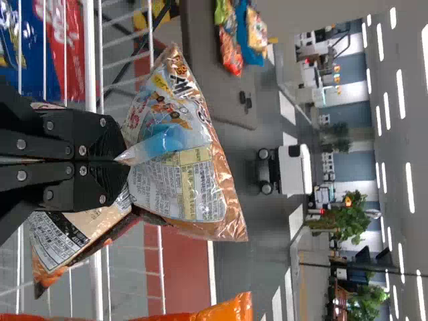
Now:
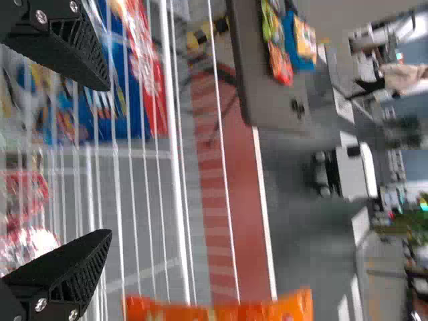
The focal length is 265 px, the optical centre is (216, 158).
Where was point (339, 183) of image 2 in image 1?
[279, 181]
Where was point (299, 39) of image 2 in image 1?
[251, 30]
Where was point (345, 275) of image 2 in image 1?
[280, 267]
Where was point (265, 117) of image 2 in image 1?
[212, 105]
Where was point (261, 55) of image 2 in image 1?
[211, 39]
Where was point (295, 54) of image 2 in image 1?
[246, 46]
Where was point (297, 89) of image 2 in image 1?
[246, 83]
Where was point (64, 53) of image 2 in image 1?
out of view
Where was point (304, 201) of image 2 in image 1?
[246, 197]
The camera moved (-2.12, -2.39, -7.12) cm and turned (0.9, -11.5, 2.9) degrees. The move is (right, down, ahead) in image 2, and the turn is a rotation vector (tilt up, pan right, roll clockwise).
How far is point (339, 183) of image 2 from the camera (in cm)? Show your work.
In image 1: (279, 181)
Lens distortion: small
Corrected for the turn = (279, 181) rotated by (-0.9, 11.5, -2.9) degrees = (340, 182)
Shift in x = 340 - 339 = 1 px, too small to triangulate
Depth by eye ≈ 369.1 cm
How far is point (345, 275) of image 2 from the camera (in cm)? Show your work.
In image 1: (280, 267)
Lens distortion: small
Corrected for the turn = (280, 267) rotated by (-0.9, 11.5, -2.9) degrees = (347, 275)
Shift in x = 347 - 345 = 2 px, too small to triangulate
Depth by eye ≈ 400.7 cm
